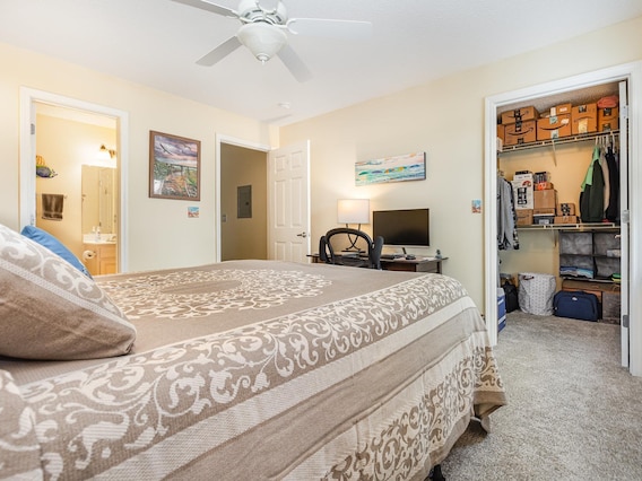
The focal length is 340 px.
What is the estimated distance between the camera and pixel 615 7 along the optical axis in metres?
2.24

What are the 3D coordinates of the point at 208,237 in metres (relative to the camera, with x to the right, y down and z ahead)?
(-1.37, -0.03, 4.20)

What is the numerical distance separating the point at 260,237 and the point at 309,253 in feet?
5.53

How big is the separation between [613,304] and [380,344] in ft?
13.3

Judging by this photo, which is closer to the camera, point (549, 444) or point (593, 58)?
point (549, 444)

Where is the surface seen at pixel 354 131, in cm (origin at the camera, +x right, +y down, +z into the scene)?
(41, -132, 408)

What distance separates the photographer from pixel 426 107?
11.4ft

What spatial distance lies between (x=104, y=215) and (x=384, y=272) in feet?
14.7

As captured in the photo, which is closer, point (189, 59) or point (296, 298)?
point (296, 298)

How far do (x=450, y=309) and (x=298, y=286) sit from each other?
647mm

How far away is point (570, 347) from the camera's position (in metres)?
2.82

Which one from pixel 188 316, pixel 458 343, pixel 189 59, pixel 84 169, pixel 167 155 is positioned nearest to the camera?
pixel 188 316

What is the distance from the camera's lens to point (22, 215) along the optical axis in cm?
297

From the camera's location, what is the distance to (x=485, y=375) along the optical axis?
1.58m

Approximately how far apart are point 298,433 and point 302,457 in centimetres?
5

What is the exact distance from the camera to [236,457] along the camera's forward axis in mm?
619

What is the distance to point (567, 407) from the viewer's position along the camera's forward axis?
1.87 metres

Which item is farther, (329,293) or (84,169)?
(84,169)

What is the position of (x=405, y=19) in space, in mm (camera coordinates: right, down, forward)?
(612, -1595, 2416)

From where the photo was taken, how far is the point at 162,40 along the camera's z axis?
2.74 meters

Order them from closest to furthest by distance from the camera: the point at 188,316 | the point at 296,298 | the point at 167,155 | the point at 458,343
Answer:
the point at 188,316 < the point at 296,298 < the point at 458,343 < the point at 167,155

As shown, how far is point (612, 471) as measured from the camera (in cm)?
136

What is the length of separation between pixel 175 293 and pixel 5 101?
2925 mm
